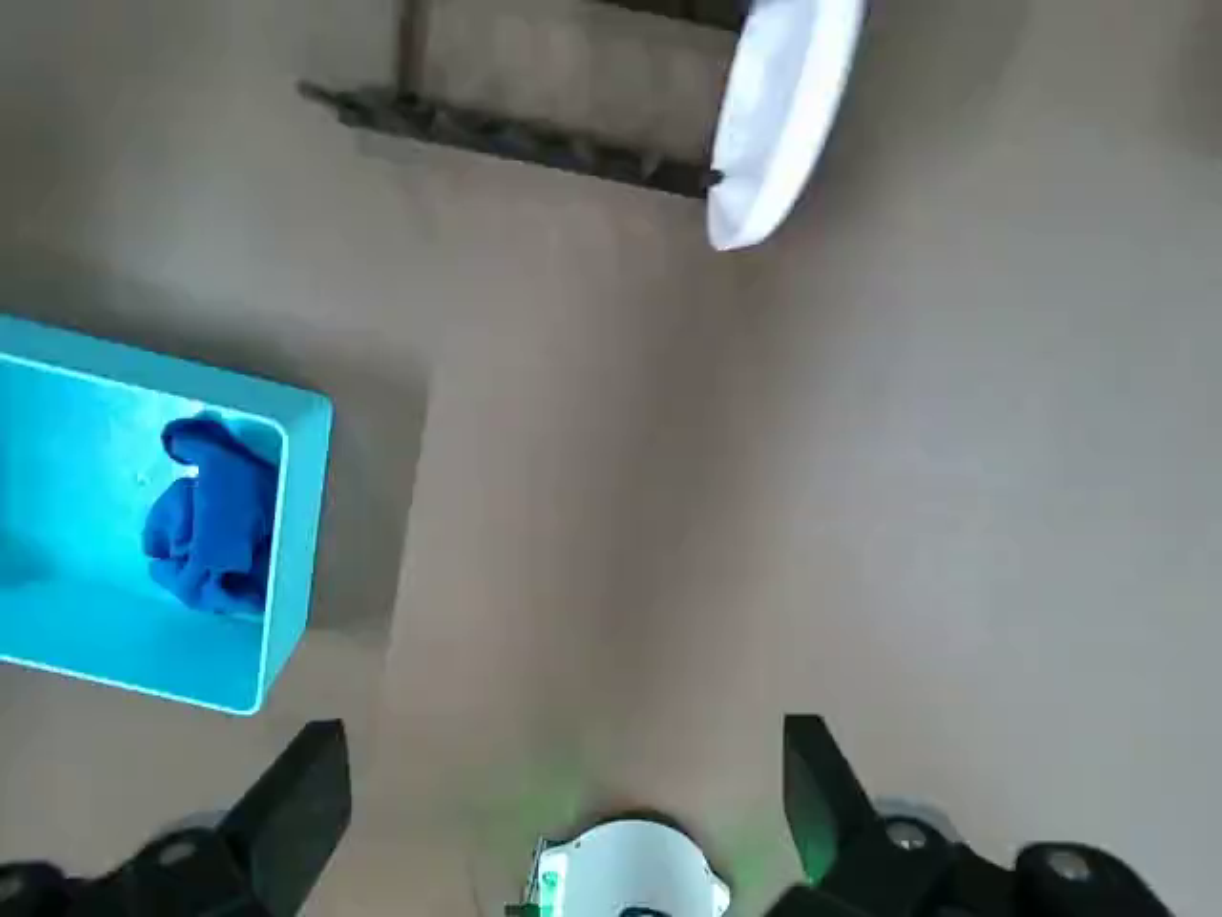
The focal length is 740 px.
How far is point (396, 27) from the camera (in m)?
0.491
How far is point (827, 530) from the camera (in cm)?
59.5
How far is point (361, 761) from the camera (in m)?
0.692
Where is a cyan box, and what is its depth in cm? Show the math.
Pixel: (86, 402)
Opposite edges: (104, 683), (178, 359)
Apparent span = sqrt((178 - 104)**2 + (683 - 359)**2) = 332 px
True span ~ 25.2 cm
Distance from the camera = focal length * true span / apparent span = 740 * 25.2 / 332 = 56.2 cm
